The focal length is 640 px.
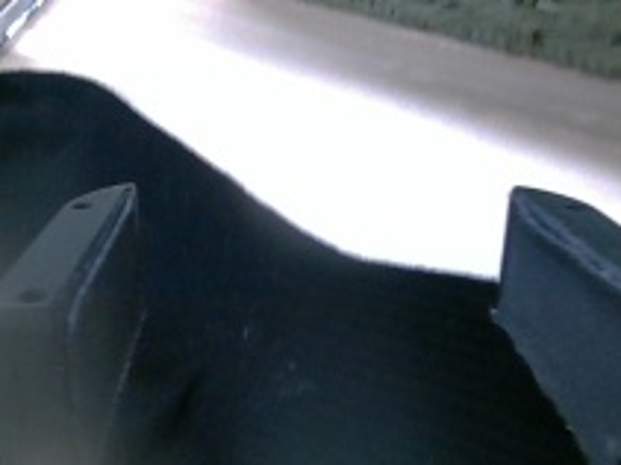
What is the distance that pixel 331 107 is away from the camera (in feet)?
0.597

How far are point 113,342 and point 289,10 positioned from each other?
0.151 m

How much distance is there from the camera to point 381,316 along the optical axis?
0.475 feet

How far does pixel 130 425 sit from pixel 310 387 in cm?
4.4

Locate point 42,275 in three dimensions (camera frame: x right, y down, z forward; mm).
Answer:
(-32, 5, 73)

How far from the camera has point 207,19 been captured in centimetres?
21.9

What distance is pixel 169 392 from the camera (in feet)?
0.495

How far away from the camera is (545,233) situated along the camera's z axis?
0.297 feet

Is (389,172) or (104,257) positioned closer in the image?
(104,257)

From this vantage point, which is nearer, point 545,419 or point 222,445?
point 545,419

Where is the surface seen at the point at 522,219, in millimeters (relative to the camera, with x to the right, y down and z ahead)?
(31, -2, 97)

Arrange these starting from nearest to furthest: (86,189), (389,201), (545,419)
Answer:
(545,419) < (389,201) < (86,189)

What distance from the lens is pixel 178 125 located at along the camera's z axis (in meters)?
0.200

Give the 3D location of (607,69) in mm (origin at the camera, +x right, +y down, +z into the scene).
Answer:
(70, -39, 154)

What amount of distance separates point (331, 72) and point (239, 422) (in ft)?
0.336

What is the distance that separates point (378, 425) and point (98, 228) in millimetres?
75

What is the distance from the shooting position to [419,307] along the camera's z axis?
14.3cm

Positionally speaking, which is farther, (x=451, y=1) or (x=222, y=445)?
(x=451, y=1)

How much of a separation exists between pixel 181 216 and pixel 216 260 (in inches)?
0.76

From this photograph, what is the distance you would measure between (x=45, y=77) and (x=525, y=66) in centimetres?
16.2

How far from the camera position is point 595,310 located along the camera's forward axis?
8.1 centimetres

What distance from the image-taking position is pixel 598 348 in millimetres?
81

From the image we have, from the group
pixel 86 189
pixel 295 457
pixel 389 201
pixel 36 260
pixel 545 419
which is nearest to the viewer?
pixel 36 260
